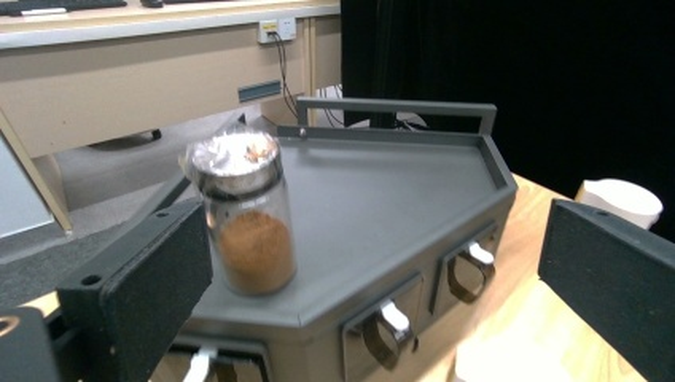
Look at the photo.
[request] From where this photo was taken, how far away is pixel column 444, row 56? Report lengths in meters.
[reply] 1.303 m
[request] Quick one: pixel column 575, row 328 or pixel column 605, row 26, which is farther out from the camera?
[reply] pixel column 605, row 26
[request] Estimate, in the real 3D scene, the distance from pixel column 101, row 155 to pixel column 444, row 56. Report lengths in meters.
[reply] 1.902 m
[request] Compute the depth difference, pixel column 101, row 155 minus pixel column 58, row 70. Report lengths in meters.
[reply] 0.777 m
